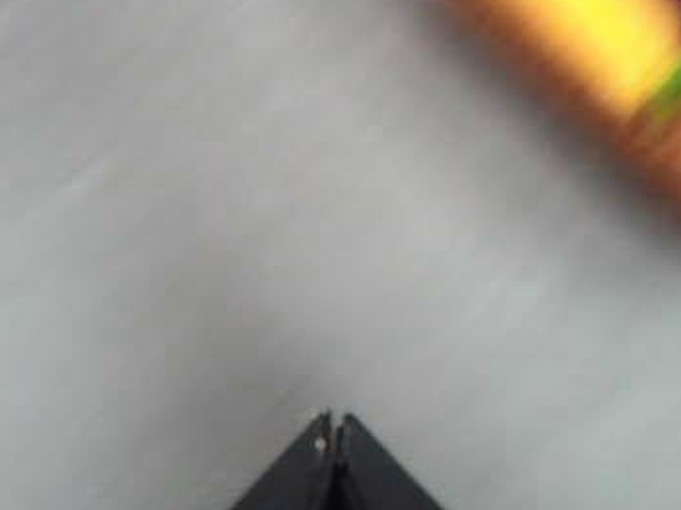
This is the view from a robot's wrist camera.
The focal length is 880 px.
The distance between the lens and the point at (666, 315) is 397 millimetres.
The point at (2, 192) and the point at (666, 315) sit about 339 millimetres from each other.
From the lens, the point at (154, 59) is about 518 millimetres away.
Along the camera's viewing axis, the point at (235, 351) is 404 millimetres out.
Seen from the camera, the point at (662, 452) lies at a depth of 362 millimetres.
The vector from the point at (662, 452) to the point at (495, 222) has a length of 132 millimetres.
